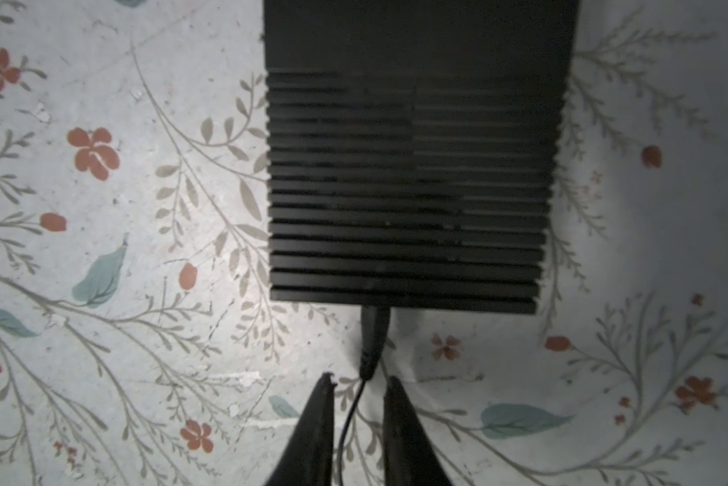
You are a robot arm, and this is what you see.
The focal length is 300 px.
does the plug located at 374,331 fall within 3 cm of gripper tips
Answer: Yes
